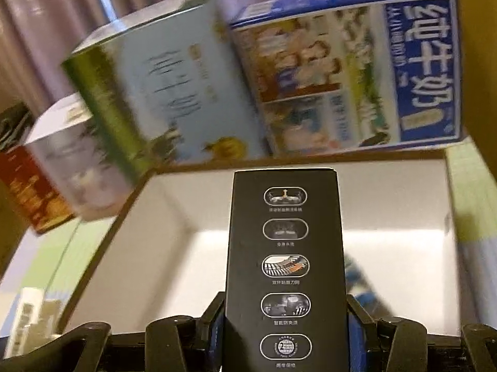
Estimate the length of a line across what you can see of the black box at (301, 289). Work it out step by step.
Actual span: about 3.7 cm
Edges: (226, 289), (344, 289)
Span in pixels = 344 - 226 = 118 px
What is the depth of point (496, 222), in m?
0.405
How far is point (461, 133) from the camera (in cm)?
50.6
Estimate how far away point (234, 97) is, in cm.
45.4
